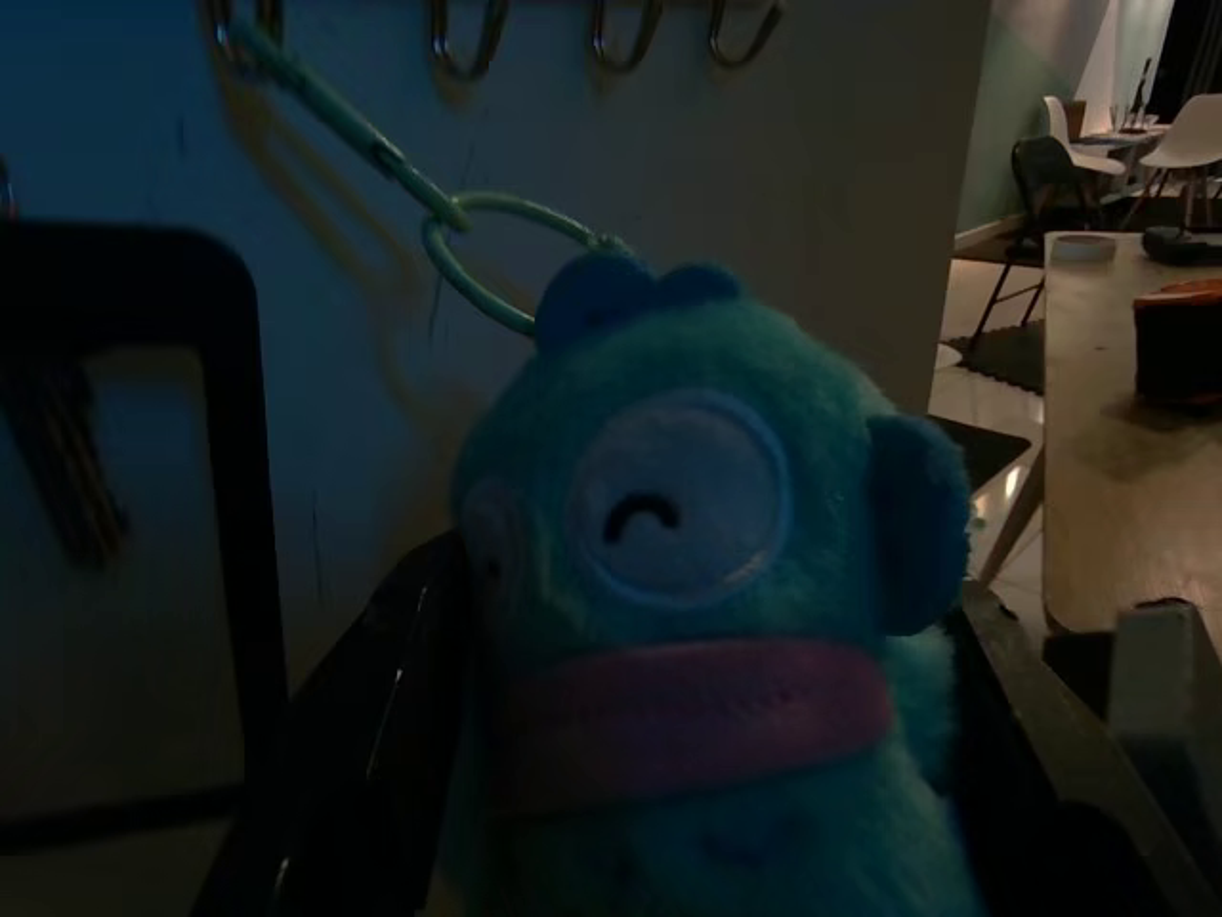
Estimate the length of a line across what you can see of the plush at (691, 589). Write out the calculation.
True span ≈ 5.1 cm
Opposite edges: (477, 598), (960, 578)
Span in pixels = √((960 - 477)² + (598 - 578)²) = 483 px
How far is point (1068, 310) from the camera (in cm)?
80.0
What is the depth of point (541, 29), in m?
0.162
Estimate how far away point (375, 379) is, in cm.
15.8
